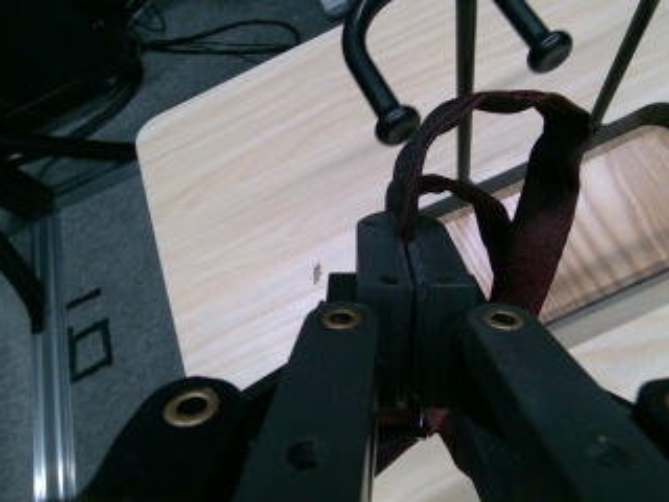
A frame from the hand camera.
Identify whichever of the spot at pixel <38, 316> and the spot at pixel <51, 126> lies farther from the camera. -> the spot at pixel <51, 126>
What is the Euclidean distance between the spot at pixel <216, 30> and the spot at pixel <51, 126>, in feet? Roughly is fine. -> approximately 2 ft
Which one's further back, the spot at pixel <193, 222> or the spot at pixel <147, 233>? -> the spot at pixel <147, 233>
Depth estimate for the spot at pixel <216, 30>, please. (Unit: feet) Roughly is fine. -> approximately 5 ft
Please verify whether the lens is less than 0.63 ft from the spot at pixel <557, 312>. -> no
